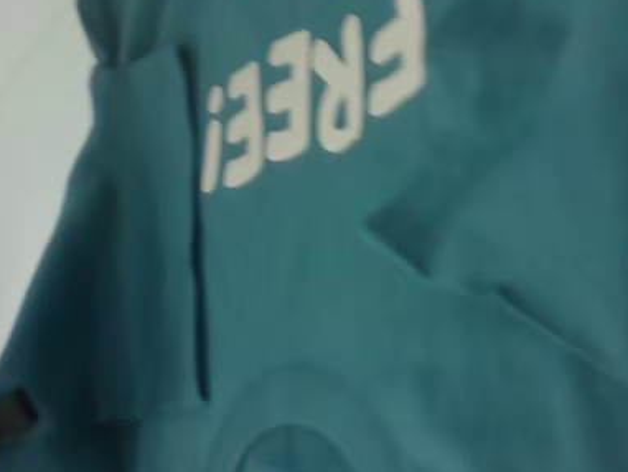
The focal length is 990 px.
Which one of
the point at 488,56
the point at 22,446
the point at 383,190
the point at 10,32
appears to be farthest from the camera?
the point at 10,32

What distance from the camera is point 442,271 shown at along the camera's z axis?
297 mm

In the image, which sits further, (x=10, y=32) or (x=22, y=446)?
(x=10, y=32)

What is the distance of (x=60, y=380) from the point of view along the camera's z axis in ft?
1.826

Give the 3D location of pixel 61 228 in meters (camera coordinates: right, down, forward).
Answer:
(-0.144, -0.004, 0.570)

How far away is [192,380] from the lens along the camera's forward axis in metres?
0.471

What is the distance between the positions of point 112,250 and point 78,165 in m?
0.068

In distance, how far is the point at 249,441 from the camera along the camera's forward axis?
1.381ft

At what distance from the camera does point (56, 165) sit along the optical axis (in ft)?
2.305

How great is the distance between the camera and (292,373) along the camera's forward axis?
39.4cm

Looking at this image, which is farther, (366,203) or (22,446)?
(22,446)

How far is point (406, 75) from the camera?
1.132 ft

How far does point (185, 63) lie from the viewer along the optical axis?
0.512 metres

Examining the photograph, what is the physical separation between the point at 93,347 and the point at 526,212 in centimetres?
35.5

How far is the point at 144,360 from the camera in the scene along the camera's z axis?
51.7 centimetres

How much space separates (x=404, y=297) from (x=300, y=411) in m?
0.079

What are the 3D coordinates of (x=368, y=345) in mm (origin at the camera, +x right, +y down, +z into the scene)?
(19, 38, 349)

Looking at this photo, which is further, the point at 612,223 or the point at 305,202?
the point at 305,202

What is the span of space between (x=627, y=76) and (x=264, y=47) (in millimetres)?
229

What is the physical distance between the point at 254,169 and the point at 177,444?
0.475 ft

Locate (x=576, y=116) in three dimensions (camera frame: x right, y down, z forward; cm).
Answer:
(6.5, -3.0, 25.0)

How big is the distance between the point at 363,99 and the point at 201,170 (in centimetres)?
13.9

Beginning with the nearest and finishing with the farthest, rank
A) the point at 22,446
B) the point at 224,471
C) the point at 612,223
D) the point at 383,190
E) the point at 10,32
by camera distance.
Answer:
1. the point at 612,223
2. the point at 383,190
3. the point at 224,471
4. the point at 22,446
5. the point at 10,32
